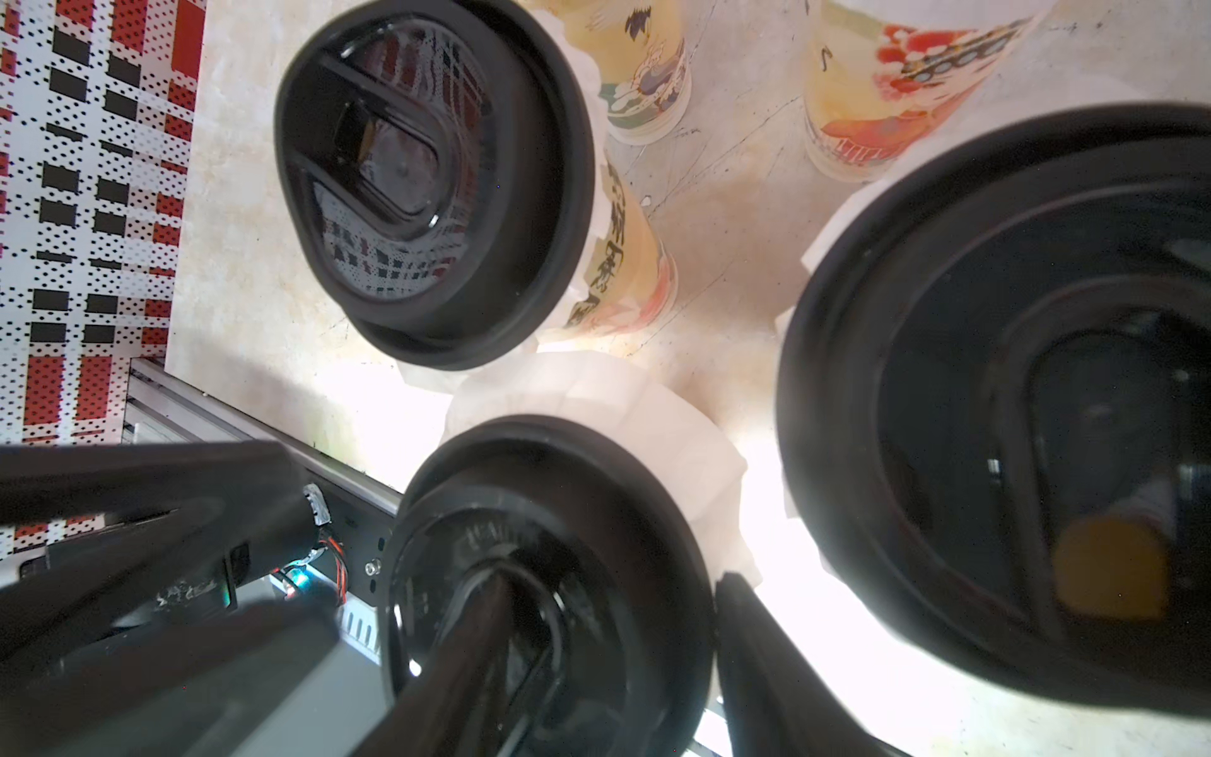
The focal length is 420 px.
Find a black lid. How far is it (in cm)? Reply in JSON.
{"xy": [435, 137], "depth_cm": 9.8}
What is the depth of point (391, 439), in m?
0.351
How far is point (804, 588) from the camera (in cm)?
24.7
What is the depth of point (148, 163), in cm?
44.0
